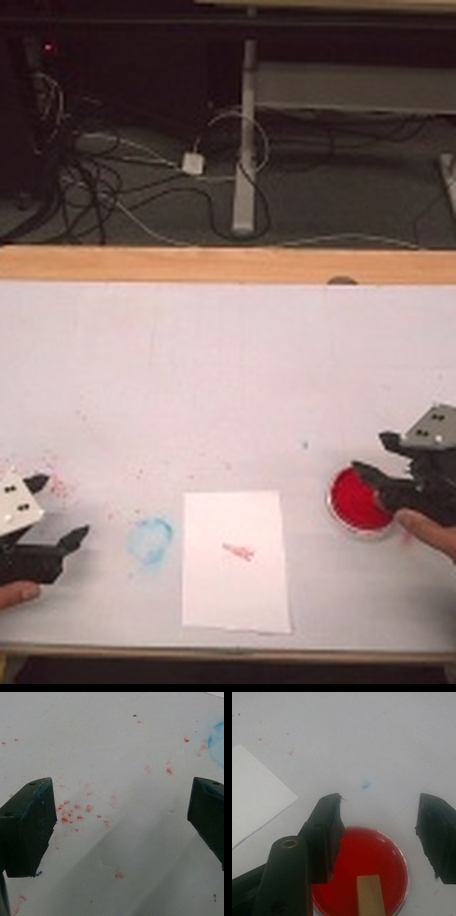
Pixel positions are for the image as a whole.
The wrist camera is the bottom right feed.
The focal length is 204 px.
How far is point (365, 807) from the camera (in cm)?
20.4
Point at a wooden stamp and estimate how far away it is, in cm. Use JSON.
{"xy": [369, 895], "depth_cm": 12.4}
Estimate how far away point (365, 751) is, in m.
0.246
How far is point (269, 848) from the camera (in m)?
0.172
